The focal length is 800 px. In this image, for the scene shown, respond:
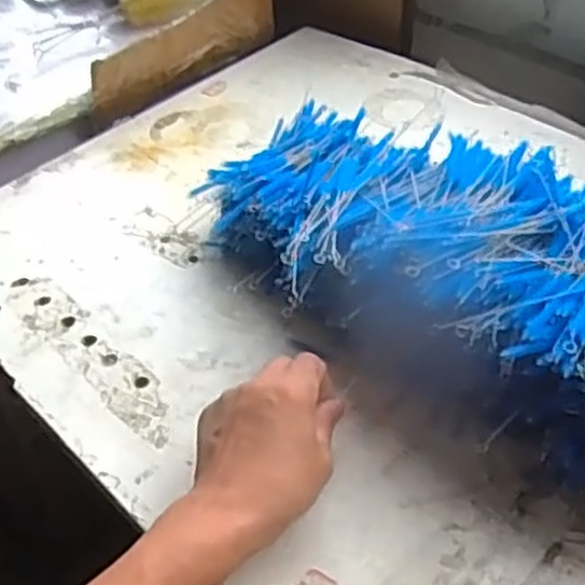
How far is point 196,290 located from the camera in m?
0.709

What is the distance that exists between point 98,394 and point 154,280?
13.4 centimetres

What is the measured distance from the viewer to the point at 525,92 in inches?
39.86

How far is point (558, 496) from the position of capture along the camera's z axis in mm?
545

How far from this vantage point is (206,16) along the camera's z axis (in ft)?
3.169

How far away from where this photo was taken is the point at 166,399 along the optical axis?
619 millimetres

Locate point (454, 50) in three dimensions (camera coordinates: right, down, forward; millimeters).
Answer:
(219, -330, 1081)

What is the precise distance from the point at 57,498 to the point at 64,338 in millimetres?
500

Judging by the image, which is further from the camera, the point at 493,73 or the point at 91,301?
the point at 493,73

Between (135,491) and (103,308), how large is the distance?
0.622 ft

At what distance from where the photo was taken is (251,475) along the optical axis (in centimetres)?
47.0

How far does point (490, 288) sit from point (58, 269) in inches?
16.17

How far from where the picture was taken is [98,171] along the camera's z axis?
2.798 ft

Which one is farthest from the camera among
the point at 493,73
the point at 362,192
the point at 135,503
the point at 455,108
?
the point at 493,73

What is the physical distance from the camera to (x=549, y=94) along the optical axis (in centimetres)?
99.2

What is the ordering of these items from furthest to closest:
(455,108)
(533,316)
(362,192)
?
(455,108), (362,192), (533,316)

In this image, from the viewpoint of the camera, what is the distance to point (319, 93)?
942 mm

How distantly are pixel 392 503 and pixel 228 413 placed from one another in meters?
0.132

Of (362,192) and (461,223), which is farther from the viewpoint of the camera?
(362,192)

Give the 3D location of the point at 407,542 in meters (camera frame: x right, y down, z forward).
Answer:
(0.073, 0.159, 0.526)

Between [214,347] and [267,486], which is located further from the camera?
[214,347]

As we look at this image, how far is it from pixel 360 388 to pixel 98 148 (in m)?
0.462

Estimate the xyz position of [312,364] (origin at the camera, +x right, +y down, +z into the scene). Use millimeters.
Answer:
(13, 48, 534)
